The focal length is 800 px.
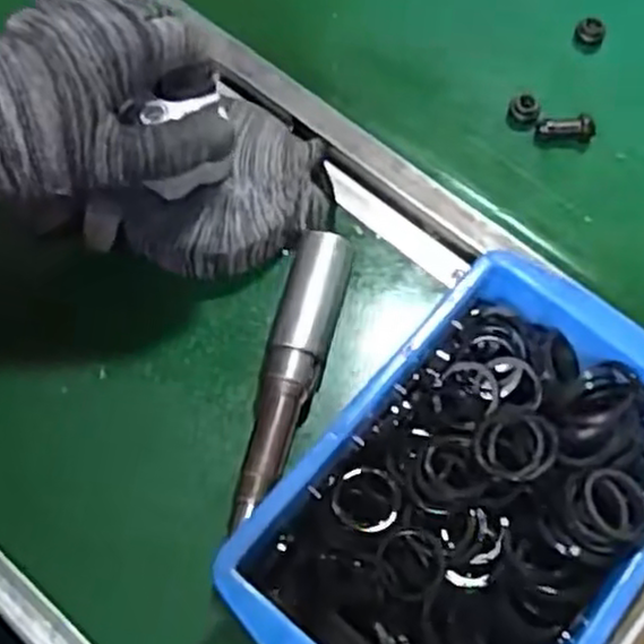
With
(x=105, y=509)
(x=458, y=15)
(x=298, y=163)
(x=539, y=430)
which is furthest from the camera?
(x=458, y=15)

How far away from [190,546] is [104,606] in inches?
1.75

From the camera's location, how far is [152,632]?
0.357 m

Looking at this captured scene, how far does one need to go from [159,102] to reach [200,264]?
0.289 feet

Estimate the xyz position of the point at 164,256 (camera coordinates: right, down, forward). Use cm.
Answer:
(-8.1, -3.4, 41.9)

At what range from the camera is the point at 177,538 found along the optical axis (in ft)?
1.245

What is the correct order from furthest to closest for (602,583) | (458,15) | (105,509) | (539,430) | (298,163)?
(458,15), (298,163), (105,509), (539,430), (602,583)

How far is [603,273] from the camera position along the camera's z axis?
43.3 cm

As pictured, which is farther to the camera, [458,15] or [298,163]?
[458,15]

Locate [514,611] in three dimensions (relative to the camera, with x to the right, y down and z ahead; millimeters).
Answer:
(80, 120, 330)

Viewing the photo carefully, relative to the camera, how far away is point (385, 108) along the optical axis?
1.608 ft

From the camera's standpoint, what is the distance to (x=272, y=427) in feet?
1.237

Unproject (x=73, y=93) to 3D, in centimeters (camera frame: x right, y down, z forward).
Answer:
(-10.2, -9.4, 33.3)

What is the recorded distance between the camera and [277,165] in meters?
0.432

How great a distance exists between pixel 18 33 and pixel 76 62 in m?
0.038

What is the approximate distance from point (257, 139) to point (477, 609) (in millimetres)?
265

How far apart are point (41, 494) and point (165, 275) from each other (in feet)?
0.414

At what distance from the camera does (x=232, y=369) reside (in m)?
0.413

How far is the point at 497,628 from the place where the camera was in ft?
1.083

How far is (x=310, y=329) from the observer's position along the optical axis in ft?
1.292

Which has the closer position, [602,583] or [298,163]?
[602,583]

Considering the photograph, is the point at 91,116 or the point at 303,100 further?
the point at 303,100

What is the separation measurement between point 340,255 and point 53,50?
163 mm
